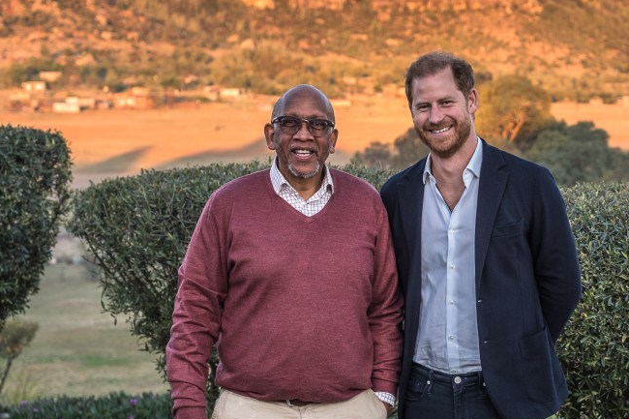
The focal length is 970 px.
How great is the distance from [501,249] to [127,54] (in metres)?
32.8

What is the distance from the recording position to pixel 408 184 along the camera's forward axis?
3.10 m

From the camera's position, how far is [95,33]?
35.0m

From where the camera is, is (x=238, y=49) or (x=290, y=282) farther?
(x=238, y=49)

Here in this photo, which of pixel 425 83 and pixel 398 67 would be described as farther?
pixel 398 67

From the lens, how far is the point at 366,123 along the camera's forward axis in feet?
101

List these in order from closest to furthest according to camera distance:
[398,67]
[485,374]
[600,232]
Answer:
1. [485,374]
2. [600,232]
3. [398,67]

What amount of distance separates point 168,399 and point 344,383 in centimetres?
478

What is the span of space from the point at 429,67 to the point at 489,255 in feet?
1.97

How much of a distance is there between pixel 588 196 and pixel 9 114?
29.1m

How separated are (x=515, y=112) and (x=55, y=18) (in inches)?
653

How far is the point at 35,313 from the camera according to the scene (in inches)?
1211

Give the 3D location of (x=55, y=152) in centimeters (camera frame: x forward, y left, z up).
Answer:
(678, 176, 39)

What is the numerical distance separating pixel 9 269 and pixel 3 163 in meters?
0.72

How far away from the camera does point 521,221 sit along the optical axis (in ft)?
9.58

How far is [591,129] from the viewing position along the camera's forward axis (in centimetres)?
3037

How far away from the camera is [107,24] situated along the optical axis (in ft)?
116

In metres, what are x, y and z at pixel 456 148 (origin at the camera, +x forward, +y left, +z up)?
(2.98, -0.44, 0.19)

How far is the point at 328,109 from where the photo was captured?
307cm

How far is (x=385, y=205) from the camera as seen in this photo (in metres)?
3.19

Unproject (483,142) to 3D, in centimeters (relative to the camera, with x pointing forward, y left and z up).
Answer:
(307, -54, 21)

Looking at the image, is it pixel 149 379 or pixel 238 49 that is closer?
pixel 149 379

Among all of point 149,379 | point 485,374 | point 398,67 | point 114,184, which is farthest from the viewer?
point 398,67
